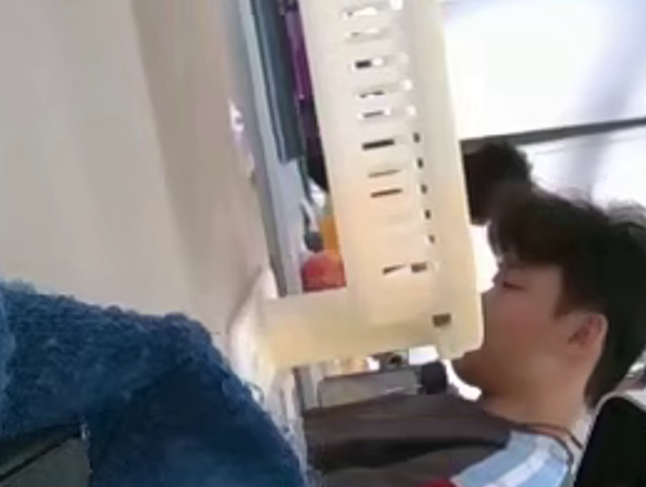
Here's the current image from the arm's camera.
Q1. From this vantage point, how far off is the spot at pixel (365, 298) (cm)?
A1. 39.3 cm

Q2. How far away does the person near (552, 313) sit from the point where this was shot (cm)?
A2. 93.7 cm

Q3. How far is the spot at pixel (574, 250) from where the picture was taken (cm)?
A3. 93.6 cm

